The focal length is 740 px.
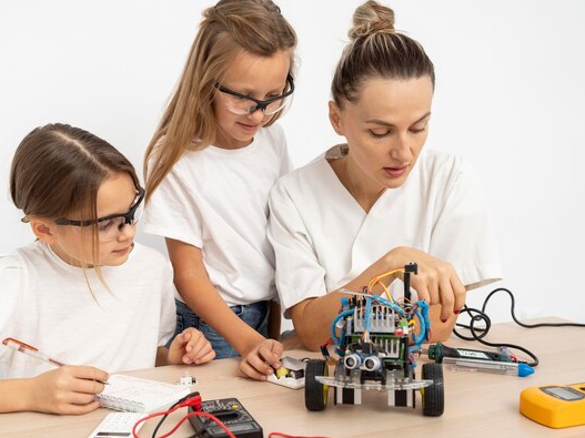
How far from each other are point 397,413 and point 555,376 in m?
0.36

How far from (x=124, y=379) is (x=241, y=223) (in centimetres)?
62

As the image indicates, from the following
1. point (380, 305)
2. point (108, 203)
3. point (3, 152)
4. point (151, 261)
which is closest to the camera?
point (380, 305)

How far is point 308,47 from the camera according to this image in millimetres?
2647

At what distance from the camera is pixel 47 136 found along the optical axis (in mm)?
1504

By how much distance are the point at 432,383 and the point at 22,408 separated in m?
0.68

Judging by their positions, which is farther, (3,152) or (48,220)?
(3,152)

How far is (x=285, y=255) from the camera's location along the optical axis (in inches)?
68.2

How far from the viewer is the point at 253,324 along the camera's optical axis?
77.3 inches

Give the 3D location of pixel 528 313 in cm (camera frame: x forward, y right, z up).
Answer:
(311, 99, -39)

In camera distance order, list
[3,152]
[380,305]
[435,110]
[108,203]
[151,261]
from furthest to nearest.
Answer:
[435,110] > [3,152] > [151,261] > [108,203] > [380,305]

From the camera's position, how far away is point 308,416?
1213mm

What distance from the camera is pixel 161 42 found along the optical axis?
238 centimetres

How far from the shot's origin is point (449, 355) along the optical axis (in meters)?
1.45

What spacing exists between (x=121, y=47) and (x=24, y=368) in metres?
1.14

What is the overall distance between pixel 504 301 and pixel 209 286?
1777 mm

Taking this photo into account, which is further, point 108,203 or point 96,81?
point 96,81

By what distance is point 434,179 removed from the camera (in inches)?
68.7

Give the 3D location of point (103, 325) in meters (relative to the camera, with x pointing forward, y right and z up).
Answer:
(1.64, -0.42, -0.24)

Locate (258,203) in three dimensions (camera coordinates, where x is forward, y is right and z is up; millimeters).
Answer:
(1902, -89, 40)

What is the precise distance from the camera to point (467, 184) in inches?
68.0

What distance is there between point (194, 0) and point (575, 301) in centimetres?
207

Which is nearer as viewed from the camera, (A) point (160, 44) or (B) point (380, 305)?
(B) point (380, 305)
